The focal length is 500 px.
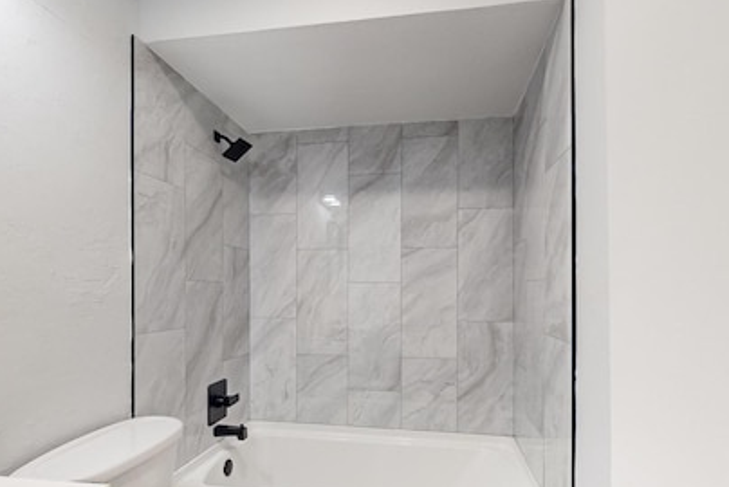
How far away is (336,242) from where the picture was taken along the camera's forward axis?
280 cm

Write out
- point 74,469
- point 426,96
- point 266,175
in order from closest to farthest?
1. point 74,469
2. point 426,96
3. point 266,175

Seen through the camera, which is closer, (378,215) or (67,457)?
(67,457)

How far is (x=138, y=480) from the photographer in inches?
49.7

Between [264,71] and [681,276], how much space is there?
1.94 metres

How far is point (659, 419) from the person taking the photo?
1.53 ft

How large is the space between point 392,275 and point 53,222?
67.9 inches

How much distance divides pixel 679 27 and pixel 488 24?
1.47 meters

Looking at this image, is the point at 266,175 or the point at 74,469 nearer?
the point at 74,469

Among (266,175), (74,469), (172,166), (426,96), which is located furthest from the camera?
(266,175)

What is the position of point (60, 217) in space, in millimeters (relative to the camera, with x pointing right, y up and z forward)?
(-896, 75, 1412)

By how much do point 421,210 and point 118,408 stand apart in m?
1.77

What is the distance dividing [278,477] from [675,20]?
8.35 ft

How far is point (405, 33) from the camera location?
183 centimetres

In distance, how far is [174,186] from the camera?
2.03m

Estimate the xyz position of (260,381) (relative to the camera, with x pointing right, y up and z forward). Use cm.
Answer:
(-60, -79, 276)

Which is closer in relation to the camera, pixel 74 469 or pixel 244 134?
pixel 74 469

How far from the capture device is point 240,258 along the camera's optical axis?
2.72 m

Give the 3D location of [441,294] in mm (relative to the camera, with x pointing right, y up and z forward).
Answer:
(393, -282, 2680)

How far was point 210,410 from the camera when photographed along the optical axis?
222 cm

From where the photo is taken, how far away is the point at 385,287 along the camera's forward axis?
274 cm

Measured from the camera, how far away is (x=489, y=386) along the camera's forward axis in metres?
2.58

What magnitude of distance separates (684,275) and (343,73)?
189cm
